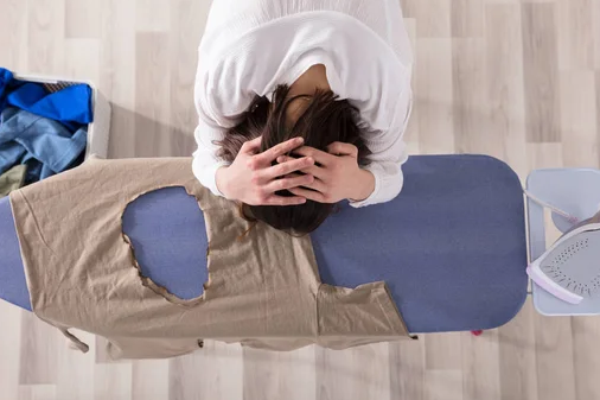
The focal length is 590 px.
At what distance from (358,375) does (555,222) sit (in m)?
0.80

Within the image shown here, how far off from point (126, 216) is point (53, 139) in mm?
471

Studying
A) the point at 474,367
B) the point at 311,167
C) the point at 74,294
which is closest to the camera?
the point at 311,167

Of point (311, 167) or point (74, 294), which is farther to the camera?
point (74, 294)

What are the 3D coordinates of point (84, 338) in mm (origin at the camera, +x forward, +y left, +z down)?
(1848, 671, 432)

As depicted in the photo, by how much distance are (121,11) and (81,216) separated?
918 millimetres

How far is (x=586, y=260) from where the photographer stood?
1297 millimetres

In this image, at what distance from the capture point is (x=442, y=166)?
1358mm

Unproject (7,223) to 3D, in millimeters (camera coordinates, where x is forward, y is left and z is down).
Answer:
(1337, 660, 54)

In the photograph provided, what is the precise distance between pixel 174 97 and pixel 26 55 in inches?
20.2

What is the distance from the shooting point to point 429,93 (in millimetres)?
1958

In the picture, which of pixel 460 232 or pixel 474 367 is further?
pixel 474 367

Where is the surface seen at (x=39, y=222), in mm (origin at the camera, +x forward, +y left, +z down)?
(1332, 586, 51)

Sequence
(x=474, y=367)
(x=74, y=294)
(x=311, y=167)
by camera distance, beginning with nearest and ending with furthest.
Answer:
1. (x=311, y=167)
2. (x=74, y=294)
3. (x=474, y=367)

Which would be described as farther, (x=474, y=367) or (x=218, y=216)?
(x=474, y=367)

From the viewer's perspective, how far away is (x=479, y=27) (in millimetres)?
1982

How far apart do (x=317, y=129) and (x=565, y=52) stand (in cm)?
148

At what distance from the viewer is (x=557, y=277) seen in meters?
1.30

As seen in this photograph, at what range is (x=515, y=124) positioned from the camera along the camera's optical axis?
1955 mm

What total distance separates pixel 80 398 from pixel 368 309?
1.06 meters

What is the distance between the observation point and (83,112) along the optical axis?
5.59 ft

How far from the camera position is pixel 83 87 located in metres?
1.71

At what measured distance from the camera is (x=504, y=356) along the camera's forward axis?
1.87 meters
